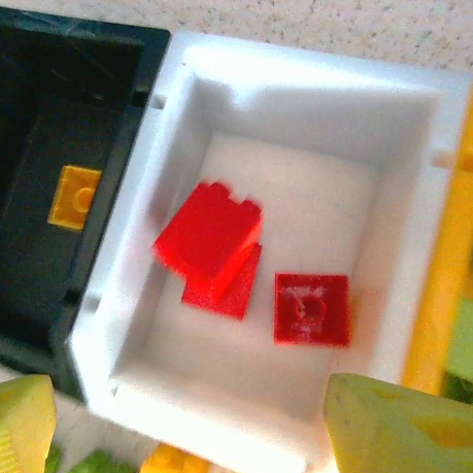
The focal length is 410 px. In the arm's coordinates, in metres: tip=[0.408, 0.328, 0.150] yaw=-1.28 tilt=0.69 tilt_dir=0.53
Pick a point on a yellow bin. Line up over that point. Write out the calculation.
Yellow bin: at (454, 251)
Spot straight below the gripper: (235, 357)
Error right in the image ~ 0.083 m
Error up in the image ~ 0.040 m
Image right, in the arm's axes = (cos(yaw), sin(yaw)) = (cos(-1.28), sin(-1.28)) = (0.287, -0.958)
Image up, in the arm's axes = (-sin(yaw), cos(yaw)) = (0.958, 0.287)
Move = error right * image right + error up * image up = 0.083 * (0.287, -0.958) + 0.040 * (0.958, 0.287) = (0.062, -0.068) m
Target = tip + move = (0.408, 0.328) + (0.062, -0.068) = (0.470, 0.260) m
Length of the move = sqrt(0.062**2 + (-0.068)**2) = 0.092 m
Lined up before the move (within 0.02 m)? 0.092 >= 0.02, so no
